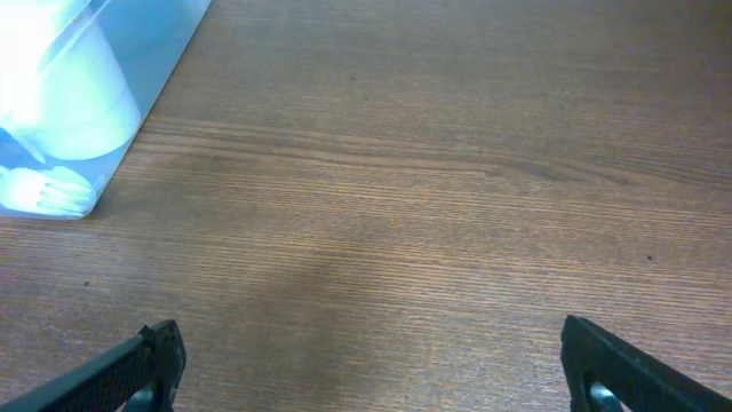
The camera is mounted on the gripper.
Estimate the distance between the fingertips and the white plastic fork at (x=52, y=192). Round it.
Roughly 22 centimeters.
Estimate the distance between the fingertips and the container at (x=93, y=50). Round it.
Roughly 23 centimeters.
